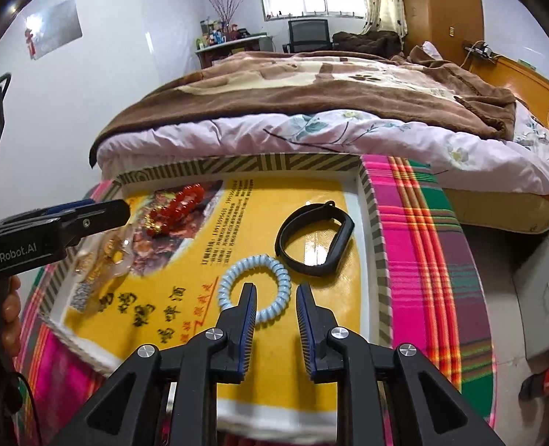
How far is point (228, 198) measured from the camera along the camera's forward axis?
0.238 metres

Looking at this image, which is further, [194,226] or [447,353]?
[194,226]

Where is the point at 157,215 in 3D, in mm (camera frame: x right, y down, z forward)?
(-126, -9, 222)

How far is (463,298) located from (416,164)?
0.183 meters

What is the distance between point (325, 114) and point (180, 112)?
0.448 meters

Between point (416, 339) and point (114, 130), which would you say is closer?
point (416, 339)

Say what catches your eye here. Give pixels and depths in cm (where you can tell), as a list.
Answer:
- black wristband (315, 241): 18.5 cm
- plaid-covered worktop (423, 245): 16.8 cm
- yellow printed liner (276, 373): 12.1 cm
- pale blue coil band (283, 285)
- shallow striped box (371, 193): 17.0 cm

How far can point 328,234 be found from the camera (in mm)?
188

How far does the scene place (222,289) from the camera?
0.517 ft

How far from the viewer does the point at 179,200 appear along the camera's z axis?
0.683 ft

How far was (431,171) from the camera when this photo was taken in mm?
235

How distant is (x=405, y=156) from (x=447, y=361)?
1.400 ft

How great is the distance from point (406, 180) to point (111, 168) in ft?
2.791

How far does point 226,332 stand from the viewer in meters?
0.077

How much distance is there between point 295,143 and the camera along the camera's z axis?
1.550 feet

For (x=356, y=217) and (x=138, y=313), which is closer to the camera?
(x=138, y=313)

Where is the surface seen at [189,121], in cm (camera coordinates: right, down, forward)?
(-24.6, -29.8, 57.5)

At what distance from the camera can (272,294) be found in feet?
0.518
